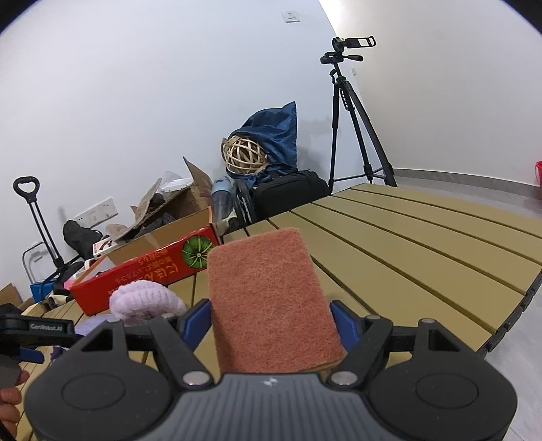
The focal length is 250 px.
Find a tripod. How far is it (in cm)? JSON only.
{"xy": [341, 84], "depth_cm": 85.4}
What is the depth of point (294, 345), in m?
0.115
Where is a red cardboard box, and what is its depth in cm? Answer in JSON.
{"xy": [181, 259], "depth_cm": 42.2}
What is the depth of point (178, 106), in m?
1.002
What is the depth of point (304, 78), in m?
1.092
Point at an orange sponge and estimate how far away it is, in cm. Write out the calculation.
Position in the image: (271, 316)
Opposite edges: (212, 321), (323, 293)
Size in the image = √((323 − 212)² + (321 − 293)²) = 114 px
Real size ≈ 6.1 cm
Distance = focal length × real size / size in the image = 250 × 6.1 / 114 = 13.4 cm
